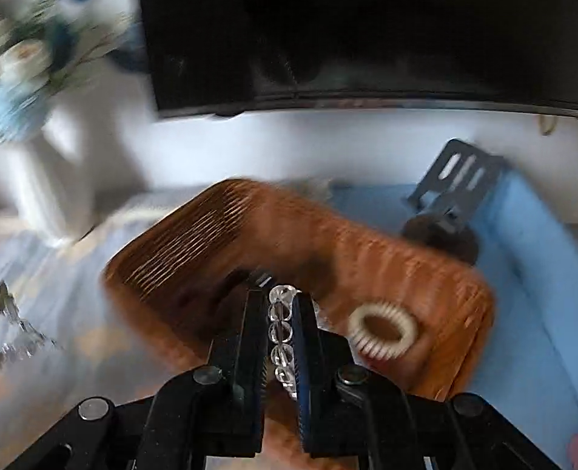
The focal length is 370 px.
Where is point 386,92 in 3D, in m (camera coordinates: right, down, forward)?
(0.084, -0.120, 0.295)

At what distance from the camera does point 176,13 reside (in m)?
0.25

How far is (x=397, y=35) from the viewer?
26.2 cm

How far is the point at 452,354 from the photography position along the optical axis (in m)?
0.24

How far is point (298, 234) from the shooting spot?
0.37 meters

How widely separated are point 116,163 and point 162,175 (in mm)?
66

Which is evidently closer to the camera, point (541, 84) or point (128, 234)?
point (541, 84)

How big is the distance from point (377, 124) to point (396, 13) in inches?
7.22

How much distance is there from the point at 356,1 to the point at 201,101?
0.15 meters

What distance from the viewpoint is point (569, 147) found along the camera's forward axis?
1.448 feet

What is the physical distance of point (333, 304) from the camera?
32.9 centimetres

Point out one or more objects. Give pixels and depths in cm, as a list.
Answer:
- cloth [87,349]: 30.8 cm

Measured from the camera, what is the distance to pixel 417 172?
47.5cm

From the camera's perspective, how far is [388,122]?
0.43 meters

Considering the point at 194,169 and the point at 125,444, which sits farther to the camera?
the point at 194,169

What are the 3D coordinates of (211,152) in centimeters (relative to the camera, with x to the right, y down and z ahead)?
(-9.6, -10.2, 44.7)

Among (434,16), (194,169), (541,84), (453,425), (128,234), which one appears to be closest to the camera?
(453,425)

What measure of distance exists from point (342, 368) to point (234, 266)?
292 millimetres
